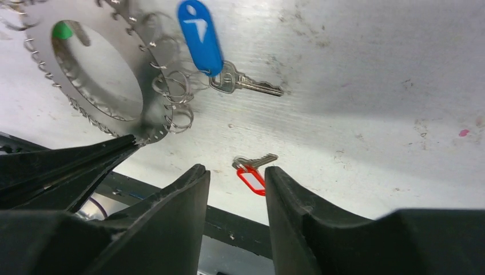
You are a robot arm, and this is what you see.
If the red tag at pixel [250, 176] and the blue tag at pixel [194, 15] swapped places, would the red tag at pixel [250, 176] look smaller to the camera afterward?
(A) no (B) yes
A
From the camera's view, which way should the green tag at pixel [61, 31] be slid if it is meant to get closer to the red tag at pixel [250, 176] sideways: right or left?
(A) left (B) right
B
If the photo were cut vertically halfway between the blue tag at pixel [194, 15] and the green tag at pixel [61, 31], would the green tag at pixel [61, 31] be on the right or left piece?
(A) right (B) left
B
